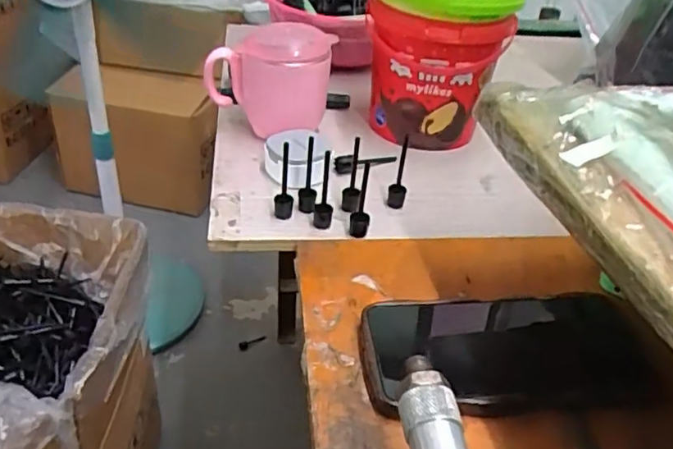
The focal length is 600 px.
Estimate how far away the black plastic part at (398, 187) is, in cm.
48.6
